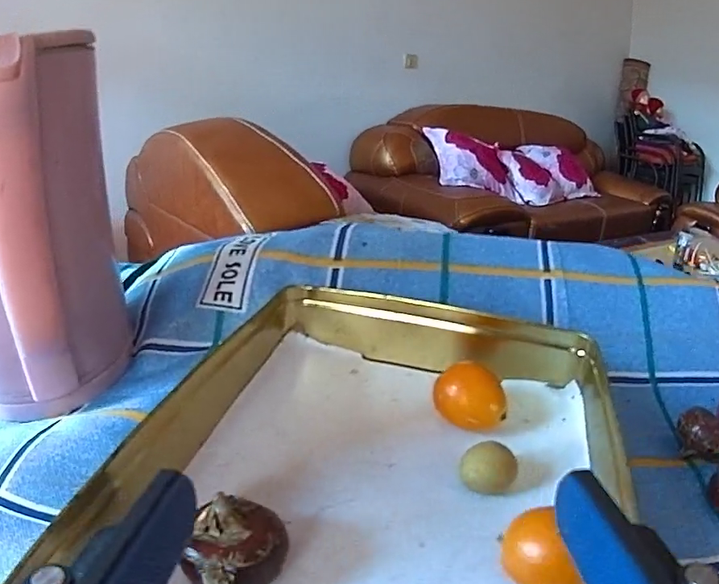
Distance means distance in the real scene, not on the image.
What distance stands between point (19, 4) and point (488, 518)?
96.85 inches

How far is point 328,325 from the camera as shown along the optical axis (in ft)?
1.05

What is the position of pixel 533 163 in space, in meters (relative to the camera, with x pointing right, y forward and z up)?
(0.969, 2.594, 0.738)

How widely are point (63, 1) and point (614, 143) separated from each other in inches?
166.18

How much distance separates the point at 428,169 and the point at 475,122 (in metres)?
0.61

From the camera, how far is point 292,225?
1126mm

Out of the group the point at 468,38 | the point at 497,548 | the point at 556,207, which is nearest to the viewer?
the point at 497,548

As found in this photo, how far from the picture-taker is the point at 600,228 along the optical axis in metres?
2.52

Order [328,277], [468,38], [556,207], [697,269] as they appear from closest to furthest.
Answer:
[328,277] < [697,269] < [556,207] < [468,38]

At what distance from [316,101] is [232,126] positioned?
1.31 metres

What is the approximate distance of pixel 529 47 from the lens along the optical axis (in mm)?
3075

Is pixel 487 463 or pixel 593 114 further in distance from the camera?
pixel 593 114

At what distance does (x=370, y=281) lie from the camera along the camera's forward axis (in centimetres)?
34.9

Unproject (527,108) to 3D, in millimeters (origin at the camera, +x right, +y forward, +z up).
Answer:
(1202, 3263, 1358)

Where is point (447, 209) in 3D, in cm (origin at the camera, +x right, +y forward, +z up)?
(37.7, 209.2, 36.3)

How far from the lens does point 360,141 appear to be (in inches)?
103.07

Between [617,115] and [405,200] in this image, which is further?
[617,115]

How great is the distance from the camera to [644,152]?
130.71 inches

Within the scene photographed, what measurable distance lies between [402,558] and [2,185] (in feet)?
0.75

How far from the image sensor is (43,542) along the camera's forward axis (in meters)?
0.12

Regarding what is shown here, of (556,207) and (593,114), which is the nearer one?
(556,207)

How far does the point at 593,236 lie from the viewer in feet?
8.19

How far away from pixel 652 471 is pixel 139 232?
191.7cm
